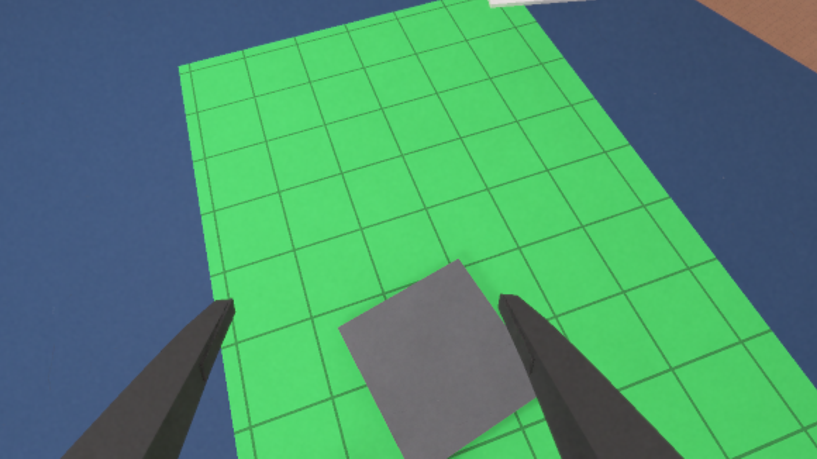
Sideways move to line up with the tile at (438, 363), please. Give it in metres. Maybe 0.045 metres right.
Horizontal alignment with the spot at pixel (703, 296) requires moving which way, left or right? right
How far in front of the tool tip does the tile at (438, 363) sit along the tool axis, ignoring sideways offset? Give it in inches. Approx. 2.2 inches.
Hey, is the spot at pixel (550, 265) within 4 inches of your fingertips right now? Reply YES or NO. NO
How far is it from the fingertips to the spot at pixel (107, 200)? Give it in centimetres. Close to 26.7 centimetres.
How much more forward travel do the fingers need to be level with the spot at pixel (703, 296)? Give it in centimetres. Roughly 8.6 centimetres.
